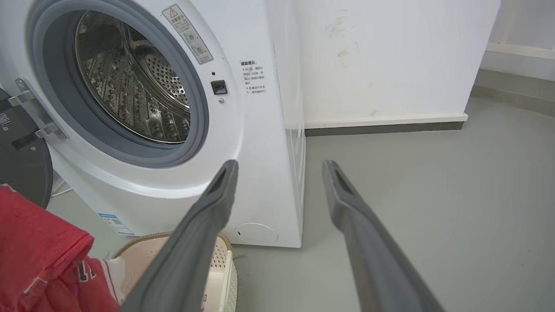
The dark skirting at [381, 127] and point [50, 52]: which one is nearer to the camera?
point [50, 52]
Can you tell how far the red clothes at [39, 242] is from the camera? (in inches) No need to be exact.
approx. 8 inches
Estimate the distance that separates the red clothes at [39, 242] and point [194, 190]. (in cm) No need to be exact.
approx. 30 centimetres
